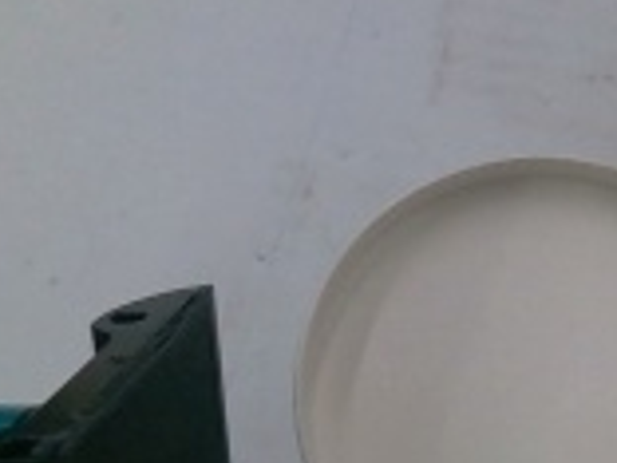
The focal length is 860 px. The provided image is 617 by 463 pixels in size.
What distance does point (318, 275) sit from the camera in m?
0.297

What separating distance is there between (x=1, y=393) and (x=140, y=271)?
59 mm

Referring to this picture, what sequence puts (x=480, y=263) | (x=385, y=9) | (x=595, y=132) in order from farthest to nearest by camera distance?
(x=385, y=9)
(x=595, y=132)
(x=480, y=263)

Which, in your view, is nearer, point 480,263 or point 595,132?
point 480,263

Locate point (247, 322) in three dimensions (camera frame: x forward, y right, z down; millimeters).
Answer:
(293, -19, 31)

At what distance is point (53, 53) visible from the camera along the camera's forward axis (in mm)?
352

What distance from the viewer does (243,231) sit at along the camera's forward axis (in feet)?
1.011

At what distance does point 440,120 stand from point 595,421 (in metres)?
0.233

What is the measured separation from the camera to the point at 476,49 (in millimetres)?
326

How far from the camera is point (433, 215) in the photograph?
10.1 cm

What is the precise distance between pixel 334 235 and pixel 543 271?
0.672 feet

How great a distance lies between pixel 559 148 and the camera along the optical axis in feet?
0.995

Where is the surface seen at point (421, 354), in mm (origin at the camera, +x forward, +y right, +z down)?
(98, 13, 14)

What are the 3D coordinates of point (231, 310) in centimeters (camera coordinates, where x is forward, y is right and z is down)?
(29.6, -2.4, 2.7)

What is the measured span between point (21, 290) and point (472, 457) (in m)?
0.248

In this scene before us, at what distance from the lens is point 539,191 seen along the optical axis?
99 mm

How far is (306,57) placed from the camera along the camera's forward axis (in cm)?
33.5

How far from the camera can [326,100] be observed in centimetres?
32.6

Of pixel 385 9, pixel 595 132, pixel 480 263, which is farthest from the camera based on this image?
pixel 385 9

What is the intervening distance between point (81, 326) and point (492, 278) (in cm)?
22.6

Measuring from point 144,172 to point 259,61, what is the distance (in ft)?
0.196
